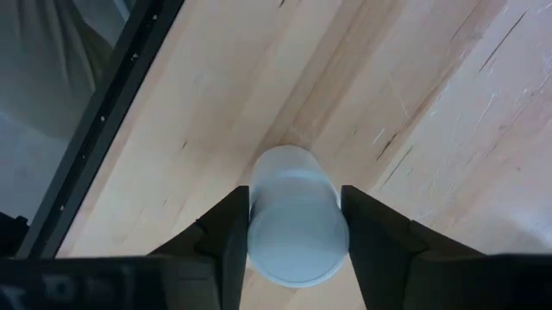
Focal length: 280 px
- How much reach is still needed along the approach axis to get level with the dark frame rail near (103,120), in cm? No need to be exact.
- 6 cm
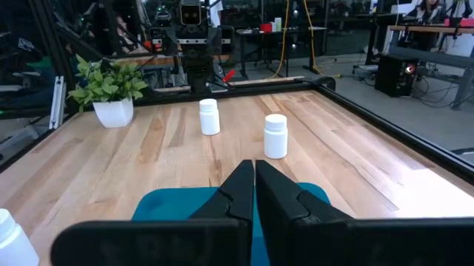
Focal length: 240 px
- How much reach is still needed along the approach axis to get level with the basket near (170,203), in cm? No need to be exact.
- 11 cm
